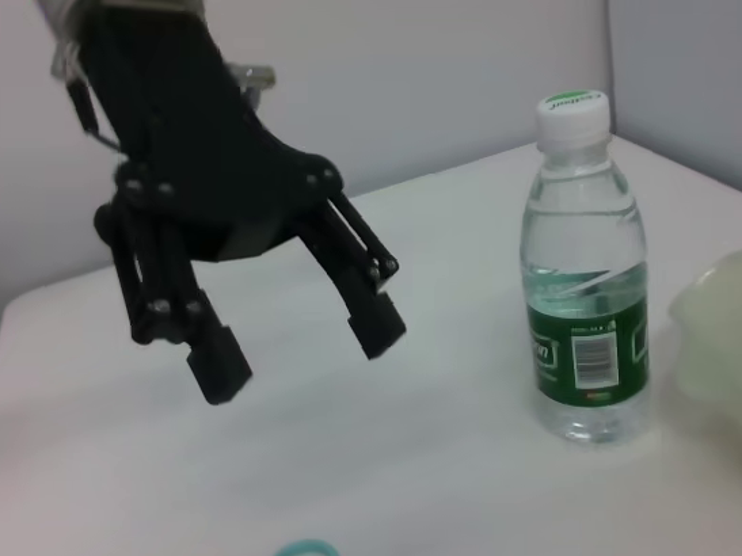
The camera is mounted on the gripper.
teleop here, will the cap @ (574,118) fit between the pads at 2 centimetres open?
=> No.
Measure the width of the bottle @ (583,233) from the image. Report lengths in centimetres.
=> Approximately 5.9 centimetres.
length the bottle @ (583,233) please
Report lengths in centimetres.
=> Approximately 17.8 centimetres.
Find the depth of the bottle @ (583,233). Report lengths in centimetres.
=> Approximately 38.1 centimetres.
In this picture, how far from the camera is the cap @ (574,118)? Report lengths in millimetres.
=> Approximately 358 millimetres.
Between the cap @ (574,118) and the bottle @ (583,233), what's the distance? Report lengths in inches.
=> Approximately 2.1 inches.
